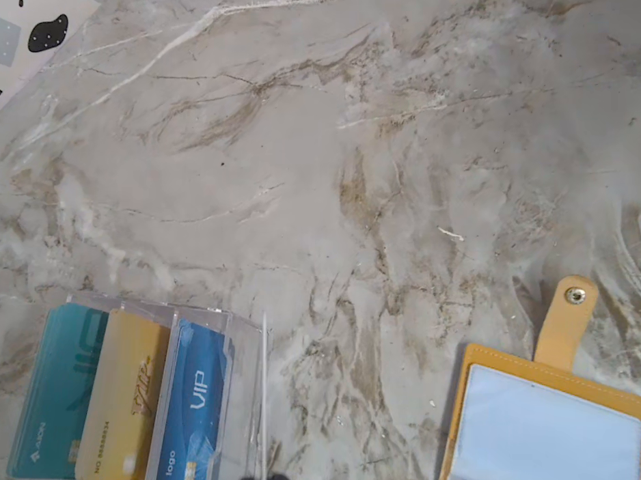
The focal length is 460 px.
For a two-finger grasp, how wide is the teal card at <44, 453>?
Looks like 33mm.

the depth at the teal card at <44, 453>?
Its depth is about 249mm.

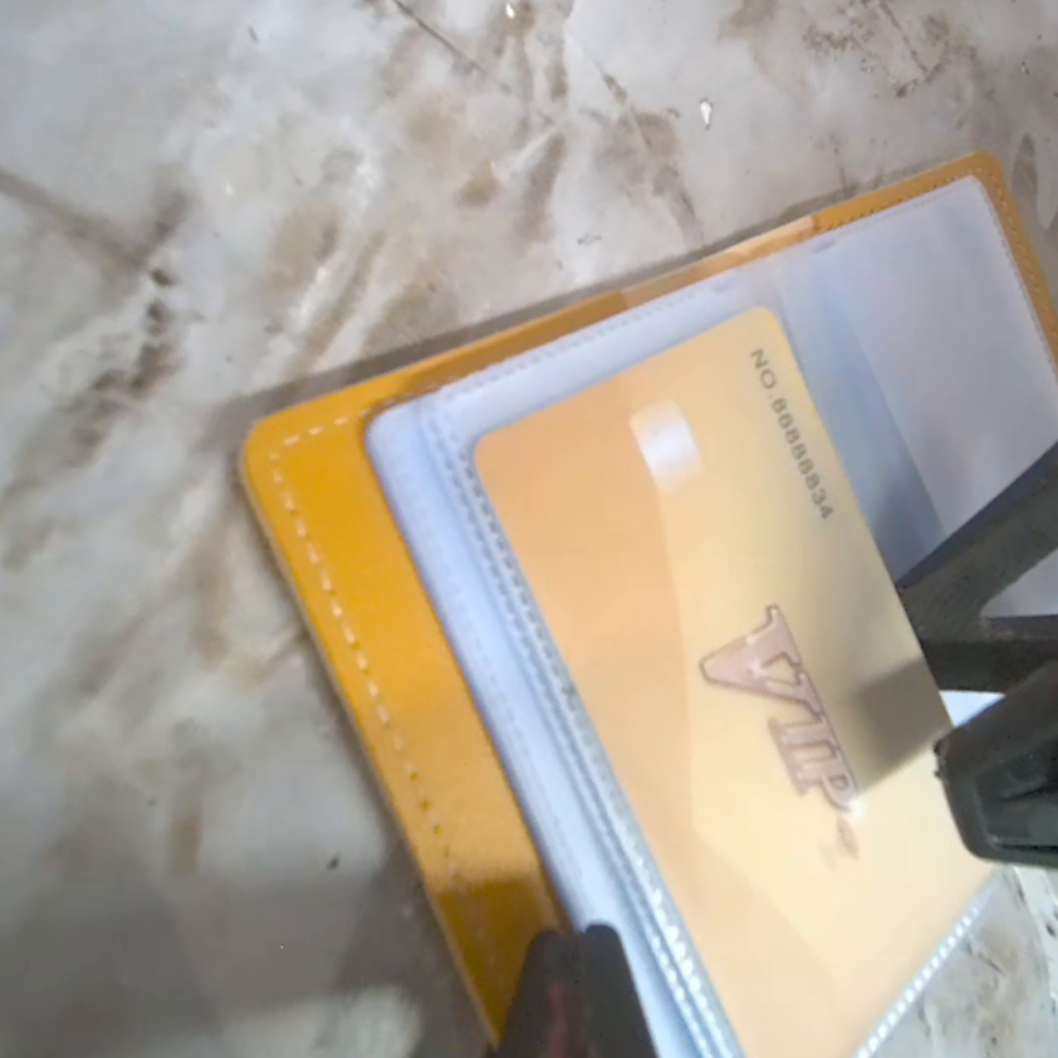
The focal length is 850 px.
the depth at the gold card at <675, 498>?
Its depth is about 109mm.

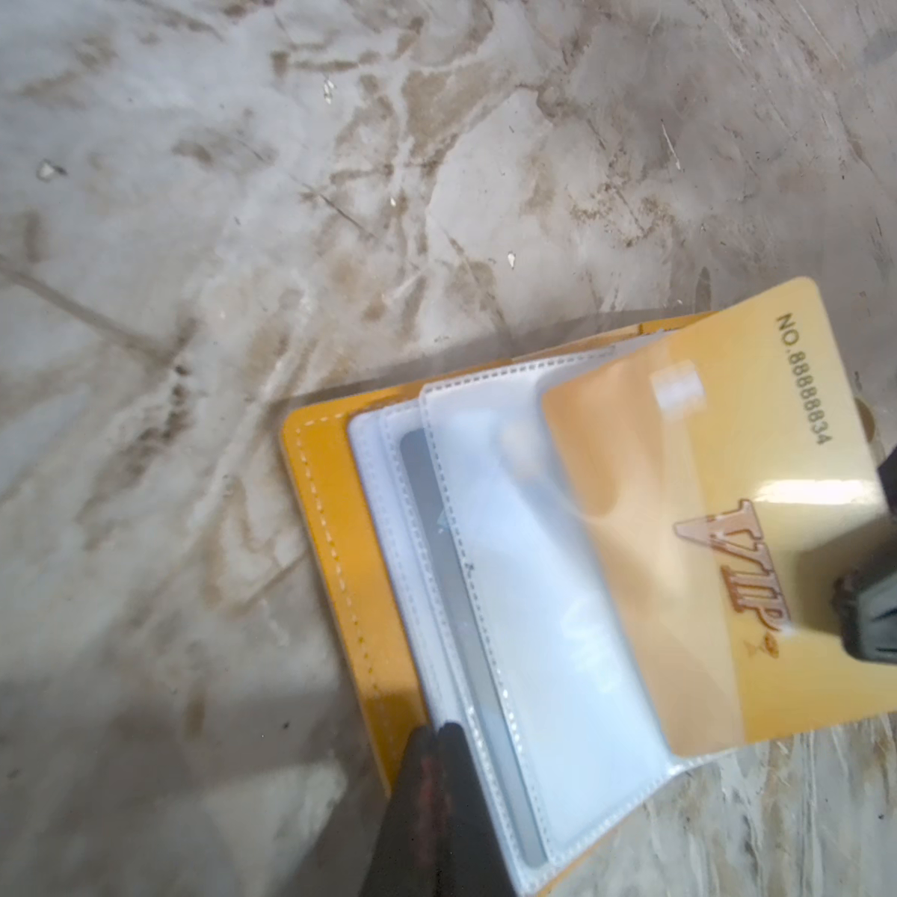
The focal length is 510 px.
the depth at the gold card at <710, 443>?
Its depth is about 103mm.

